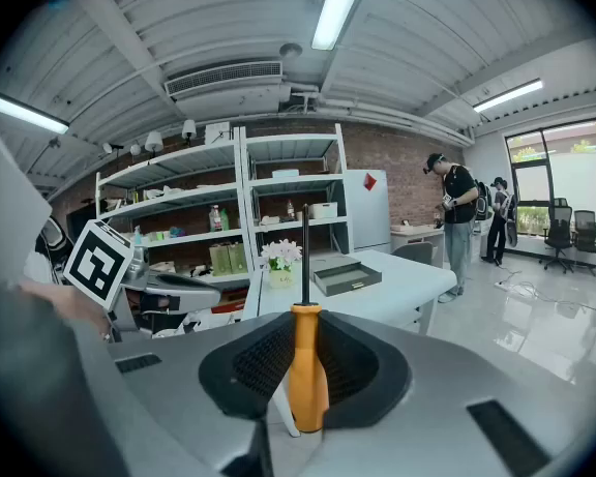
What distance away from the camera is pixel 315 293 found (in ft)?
1.840

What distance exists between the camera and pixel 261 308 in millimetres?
495

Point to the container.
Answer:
(346, 276)

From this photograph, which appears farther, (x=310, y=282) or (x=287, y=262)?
(x=310, y=282)

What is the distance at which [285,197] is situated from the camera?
2.024 meters

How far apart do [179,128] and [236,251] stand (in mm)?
1932

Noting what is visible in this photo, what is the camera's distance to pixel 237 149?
1.306 metres

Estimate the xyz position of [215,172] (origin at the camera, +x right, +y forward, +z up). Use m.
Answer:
(-1.101, 1.870, 0.875)

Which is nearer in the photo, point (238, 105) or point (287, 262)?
point (287, 262)

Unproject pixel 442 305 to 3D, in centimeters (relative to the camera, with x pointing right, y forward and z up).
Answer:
(170.2, 135.4, -81.4)

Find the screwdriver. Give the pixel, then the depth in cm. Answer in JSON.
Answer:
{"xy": [305, 374], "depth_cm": 9.8}

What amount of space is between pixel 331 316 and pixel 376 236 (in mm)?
1769

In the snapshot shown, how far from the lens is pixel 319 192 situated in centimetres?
206.5

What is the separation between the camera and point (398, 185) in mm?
2268

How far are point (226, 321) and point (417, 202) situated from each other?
3.348 metres

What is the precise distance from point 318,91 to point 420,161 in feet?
7.309

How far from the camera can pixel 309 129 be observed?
1988 millimetres

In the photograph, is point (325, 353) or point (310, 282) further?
point (310, 282)

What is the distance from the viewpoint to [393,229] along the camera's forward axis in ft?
7.092
